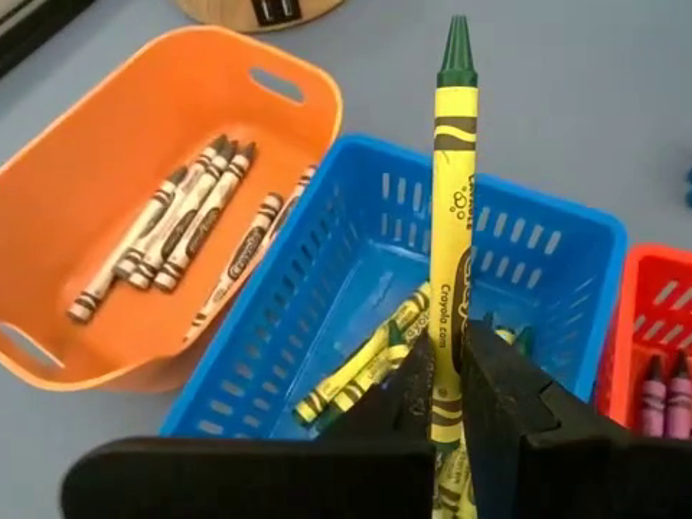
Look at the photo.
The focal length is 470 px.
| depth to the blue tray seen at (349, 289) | 21 centimetres |
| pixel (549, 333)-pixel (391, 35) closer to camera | pixel (549, 333) |
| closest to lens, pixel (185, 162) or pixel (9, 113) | pixel (185, 162) |
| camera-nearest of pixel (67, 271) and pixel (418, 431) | pixel (418, 431) |
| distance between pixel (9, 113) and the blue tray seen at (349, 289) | 24 centimetres |
